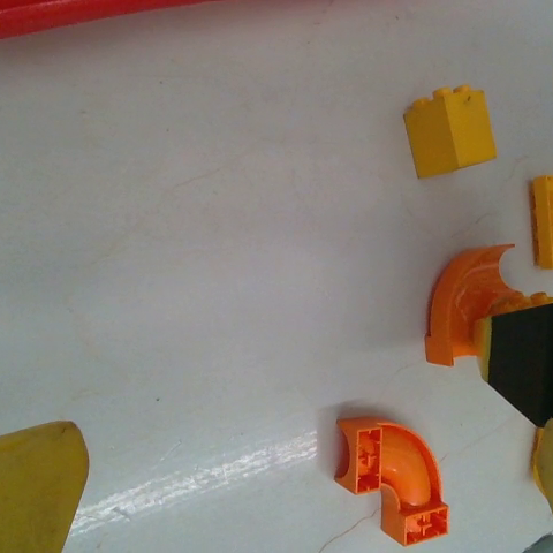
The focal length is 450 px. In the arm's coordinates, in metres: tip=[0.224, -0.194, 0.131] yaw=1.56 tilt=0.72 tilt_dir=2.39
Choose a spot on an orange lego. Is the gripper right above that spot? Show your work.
Orange lego: pixel (386, 457)
Spot straight below the gripper: (172, 372)
Offset right in the image ≈ 0.108 m
Offset up in the image ≈ -0.052 m
Image right, in the arm's axes = (cos(yaw), sin(yaw)) = (cos(1.56), sin(1.56)) = (0.011, 1.000)
Image up, in the arm's axes = (-sin(yaw), cos(yaw)) = (-1.000, 0.011)
Move = offset right * image right + offset up * image up = 0.108 * (0.011, 1.000) + (-0.052) * (-1.000, 0.011) = (0.053, 0.107) m
Goal = tip + move = (0.224, -0.194) + (0.053, 0.107) = (0.277, -0.087) m
Length of the move = sqrt(0.053^2 + 0.107^2) = 0.119 m
Lined up (within 0.02 m)? 0.119 >= 0.02, so no
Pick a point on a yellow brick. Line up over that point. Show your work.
Yellow brick: pixel (449, 133)
Spot straight below the gripper: (172, 372)
Offset right in the image ≈ 0.134 m
Offset up in the image ≈ 0.117 m
Image right, in the arm's axes = (cos(yaw), sin(yaw)) = (cos(1.56), sin(1.56)) = (0.011, 1.000)
Image up, in the arm's axes = (-sin(yaw), cos(yaw)) = (-1.000, 0.011)
Move = offset right * image right + offset up * image up = 0.134 * (0.011, 1.000) + 0.117 * (-1.000, 0.011) = (-0.116, 0.135) m
Goal = tip + move = (0.224, -0.194) + (-0.116, 0.135) = (0.108, -0.059) m
Length of the move = sqrt((-0.116)^2 + 0.135^2) = 0.178 m
Already lined up (within 0.02 m)? 0.178 >= 0.02, so no
